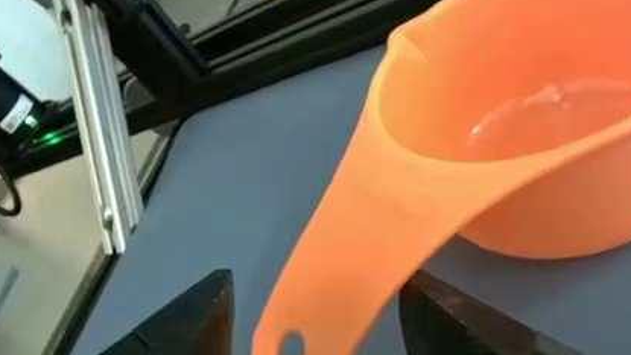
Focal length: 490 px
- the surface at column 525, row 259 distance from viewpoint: 0.143m
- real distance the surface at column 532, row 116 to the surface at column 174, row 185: 0.186m
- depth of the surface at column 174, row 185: 0.277m
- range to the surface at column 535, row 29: 0.156m
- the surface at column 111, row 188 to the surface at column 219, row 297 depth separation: 0.180m
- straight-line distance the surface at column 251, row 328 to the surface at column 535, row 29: 0.134m
